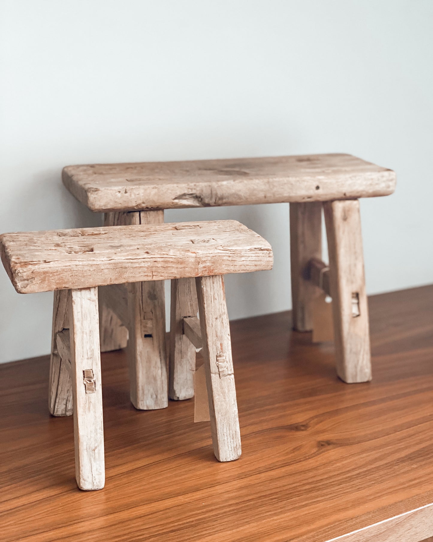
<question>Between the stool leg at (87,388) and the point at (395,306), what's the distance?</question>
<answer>640 millimeters</answer>
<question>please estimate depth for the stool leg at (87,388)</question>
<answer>892 millimeters</answer>
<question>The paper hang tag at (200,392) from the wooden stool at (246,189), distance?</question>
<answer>233 millimeters</answer>
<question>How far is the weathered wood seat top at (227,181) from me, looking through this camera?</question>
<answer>1049 millimeters</answer>
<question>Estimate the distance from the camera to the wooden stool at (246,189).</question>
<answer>1056 millimeters</answer>
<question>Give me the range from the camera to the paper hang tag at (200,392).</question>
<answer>974 millimeters</answer>
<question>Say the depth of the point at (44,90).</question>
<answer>1130 millimeters</answer>
